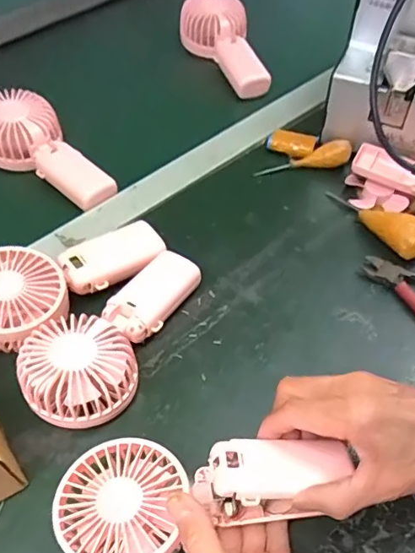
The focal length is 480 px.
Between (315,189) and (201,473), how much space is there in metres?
0.351

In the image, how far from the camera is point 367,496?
0.849ft

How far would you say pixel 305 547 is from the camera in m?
0.301

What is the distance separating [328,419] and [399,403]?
4.2 centimetres

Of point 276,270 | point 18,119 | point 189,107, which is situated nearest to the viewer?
point 276,270

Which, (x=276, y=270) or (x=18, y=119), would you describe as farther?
(x=18, y=119)

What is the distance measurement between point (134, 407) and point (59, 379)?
0.212ft

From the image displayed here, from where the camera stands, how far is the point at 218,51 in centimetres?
70.2

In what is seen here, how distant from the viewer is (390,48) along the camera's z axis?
52.5 cm

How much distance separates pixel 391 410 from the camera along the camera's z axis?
265 millimetres

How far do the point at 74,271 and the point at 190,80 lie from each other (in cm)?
40.8

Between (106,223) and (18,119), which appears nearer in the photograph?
(106,223)

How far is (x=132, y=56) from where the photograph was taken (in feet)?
2.427

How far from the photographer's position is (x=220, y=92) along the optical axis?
0.743m

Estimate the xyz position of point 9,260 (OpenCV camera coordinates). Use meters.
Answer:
(-0.166, -0.002, 0.433)

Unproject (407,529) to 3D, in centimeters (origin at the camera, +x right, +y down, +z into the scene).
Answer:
(14.7, 18.6, 30.7)

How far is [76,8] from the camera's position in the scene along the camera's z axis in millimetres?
768

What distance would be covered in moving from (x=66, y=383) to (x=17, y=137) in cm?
32.1

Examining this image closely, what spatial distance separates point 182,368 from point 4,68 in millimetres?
503

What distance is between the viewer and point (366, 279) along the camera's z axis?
1.531ft

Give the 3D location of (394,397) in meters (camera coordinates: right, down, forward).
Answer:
(0.114, 0.076, 0.276)

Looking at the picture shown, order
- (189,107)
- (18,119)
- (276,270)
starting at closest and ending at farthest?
(276,270) → (18,119) → (189,107)
